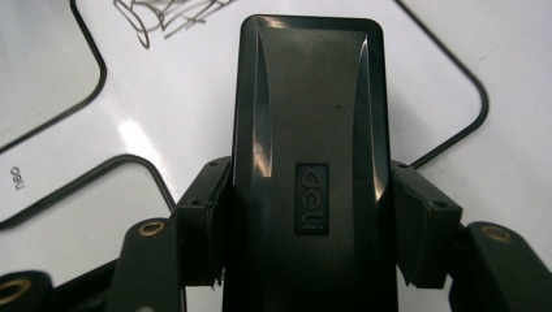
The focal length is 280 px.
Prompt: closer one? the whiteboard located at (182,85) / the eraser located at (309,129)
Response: the eraser

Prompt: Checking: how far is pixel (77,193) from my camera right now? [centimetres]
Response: approximately 14.2 cm

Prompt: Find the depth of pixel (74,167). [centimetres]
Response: approximately 14.5 cm

